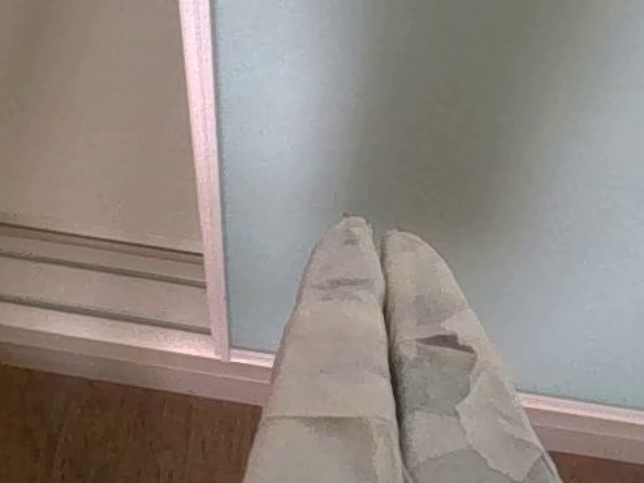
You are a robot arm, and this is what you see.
Which of the door seen at (630,85) and the spot at pixel (187,383) is the camera farther from?
the spot at pixel (187,383)
What is the distance between the camera and the spot at pixel (164,283)? In m, please.
0.705 m
Find the distance between the spot at pixel (571,258) and the camera. In m, please.
0.473 m
The door seen at (630,85) from the spot at pixel (164,283), distance? In m, please.
0.451 m
What's the distance from my viewpoint to the spot at pixel (21,431)? In m, please.
0.705 m
